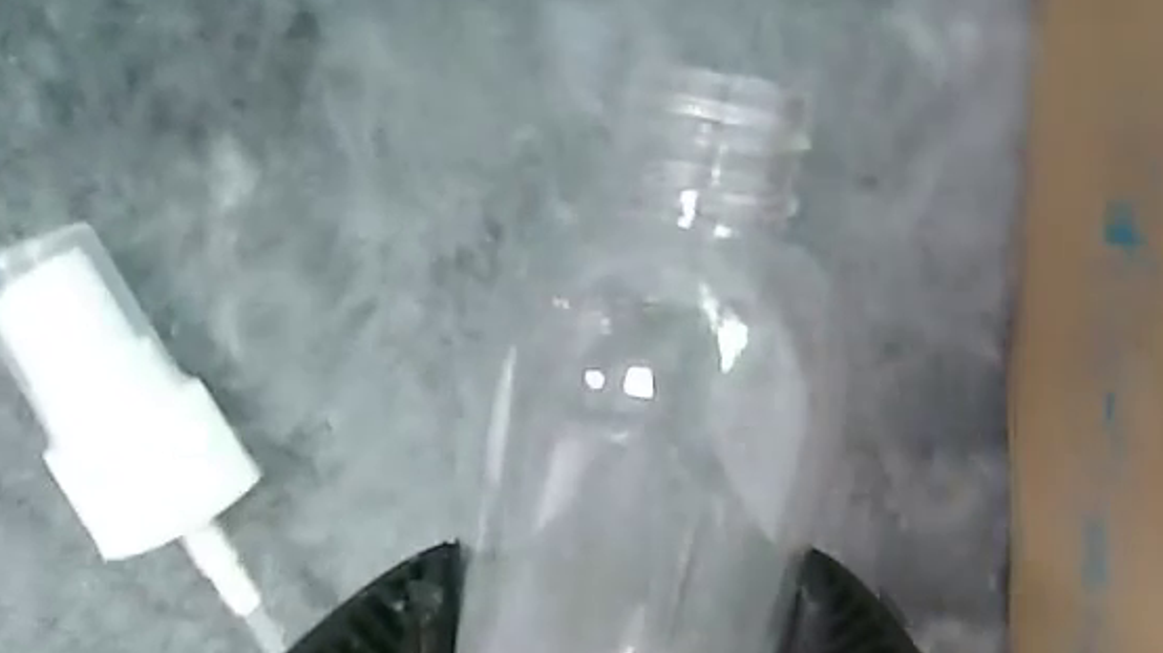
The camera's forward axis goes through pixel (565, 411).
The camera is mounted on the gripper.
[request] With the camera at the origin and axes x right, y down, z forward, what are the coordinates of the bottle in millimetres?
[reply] 14, -4, 134
